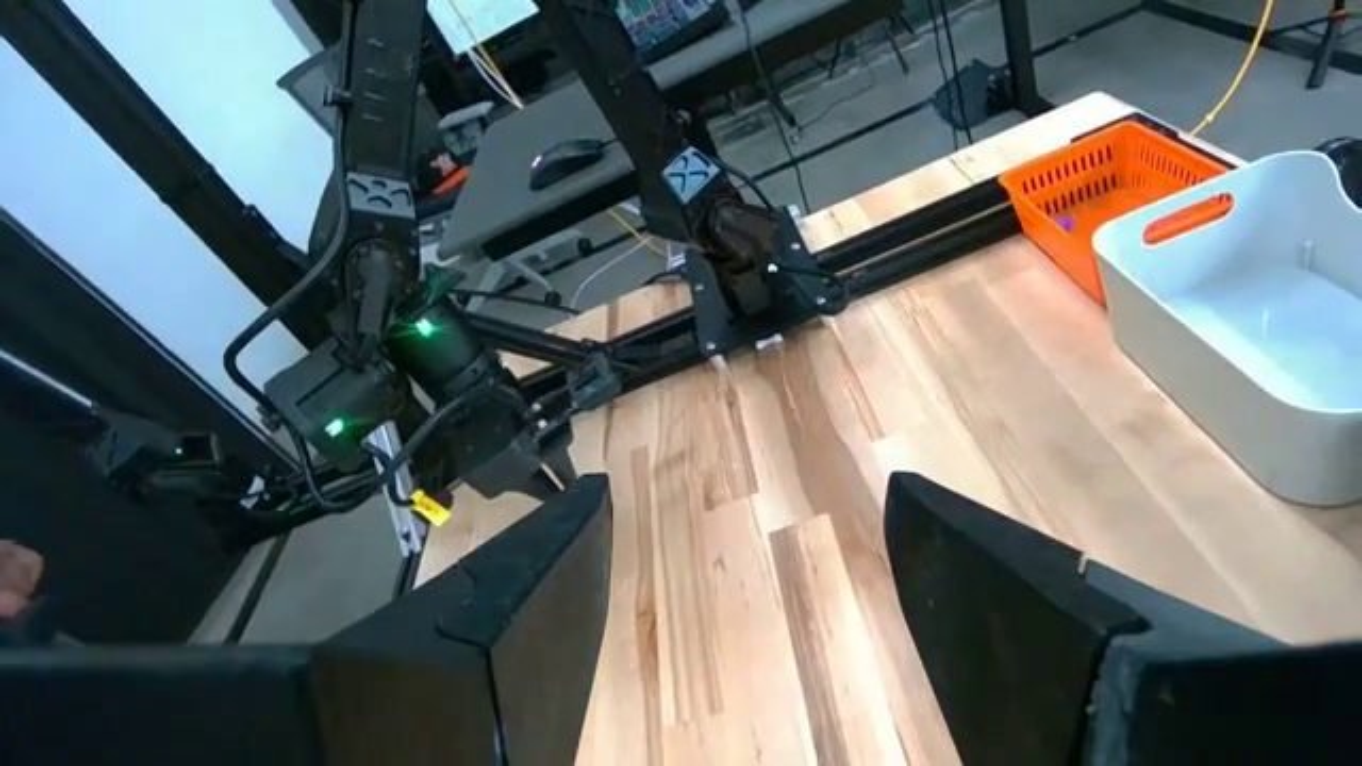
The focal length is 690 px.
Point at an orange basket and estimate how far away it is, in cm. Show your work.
Location: (1122, 167)
Opposite edges: (1042, 249), (1152, 130)
Apparent span = √((1152 − 1042)² + (249 − 130)²) = 162 px
True span ≈ 12.7 cm
Distance = focal length × true span ÷ apparent span = 690 × 12.7 ÷ 162 = 54.1 cm
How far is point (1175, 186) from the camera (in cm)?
52.6
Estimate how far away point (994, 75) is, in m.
2.50
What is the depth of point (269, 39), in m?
2.92
